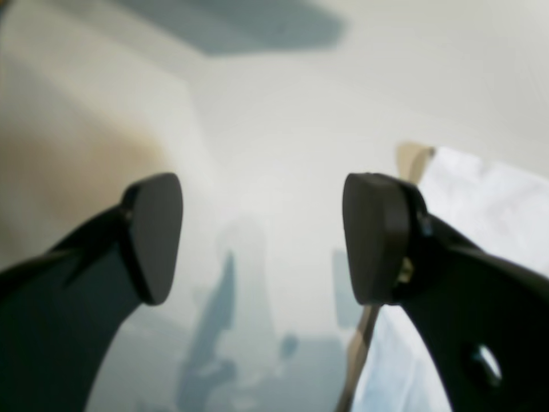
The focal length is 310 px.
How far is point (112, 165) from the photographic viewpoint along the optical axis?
0.715 feet

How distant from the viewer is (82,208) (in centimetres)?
21.1

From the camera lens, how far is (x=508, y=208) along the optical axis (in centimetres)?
19.8

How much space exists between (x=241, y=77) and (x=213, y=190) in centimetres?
8.9

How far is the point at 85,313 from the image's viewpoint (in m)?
0.067

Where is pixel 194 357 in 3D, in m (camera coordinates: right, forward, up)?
(-0.050, 0.189, -0.094)

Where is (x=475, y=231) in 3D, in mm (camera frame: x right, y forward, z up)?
(126, 196, -16)

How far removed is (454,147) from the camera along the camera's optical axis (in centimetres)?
21.0

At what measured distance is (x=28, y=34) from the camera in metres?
0.243

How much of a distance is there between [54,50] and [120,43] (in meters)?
0.053

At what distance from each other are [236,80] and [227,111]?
0.026m

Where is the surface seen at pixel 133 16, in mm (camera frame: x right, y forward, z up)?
(-113, 246, 151)

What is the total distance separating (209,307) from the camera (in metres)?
0.195

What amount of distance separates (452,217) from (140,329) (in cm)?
21.0

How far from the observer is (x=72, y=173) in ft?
0.712

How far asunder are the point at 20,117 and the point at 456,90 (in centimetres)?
31.7

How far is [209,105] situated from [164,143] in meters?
0.043

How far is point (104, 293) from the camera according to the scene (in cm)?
7.3
